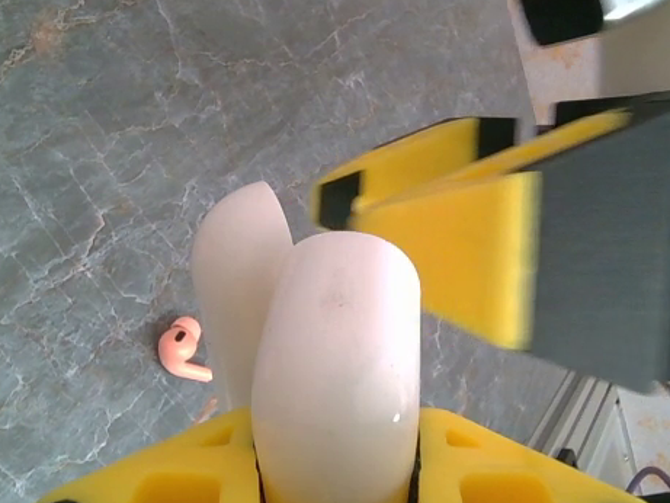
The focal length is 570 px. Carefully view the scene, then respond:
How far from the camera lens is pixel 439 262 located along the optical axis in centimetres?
11.5

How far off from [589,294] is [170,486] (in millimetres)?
84

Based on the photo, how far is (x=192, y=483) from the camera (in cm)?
7.0

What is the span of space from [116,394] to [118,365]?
11mm

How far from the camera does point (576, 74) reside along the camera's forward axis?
0.678m

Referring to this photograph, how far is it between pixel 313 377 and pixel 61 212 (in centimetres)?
18.4

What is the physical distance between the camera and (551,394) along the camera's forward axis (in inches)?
22.78

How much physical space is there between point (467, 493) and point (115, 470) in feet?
0.140

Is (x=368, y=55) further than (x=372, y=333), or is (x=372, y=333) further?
(x=368, y=55)

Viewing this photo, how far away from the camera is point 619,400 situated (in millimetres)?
758

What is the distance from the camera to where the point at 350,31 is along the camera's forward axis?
384mm

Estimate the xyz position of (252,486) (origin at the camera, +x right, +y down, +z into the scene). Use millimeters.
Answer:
(-10, 27, 67)

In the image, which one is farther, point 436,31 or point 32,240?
point 436,31

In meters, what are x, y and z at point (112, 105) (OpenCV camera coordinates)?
(-0.094, -0.062, 0.237)

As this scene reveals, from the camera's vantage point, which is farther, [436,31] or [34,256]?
[436,31]

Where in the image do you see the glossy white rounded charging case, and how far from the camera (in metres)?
(333,375), 0.064 metres

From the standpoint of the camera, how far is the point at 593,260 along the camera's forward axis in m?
0.111

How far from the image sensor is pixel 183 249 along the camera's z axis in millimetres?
257
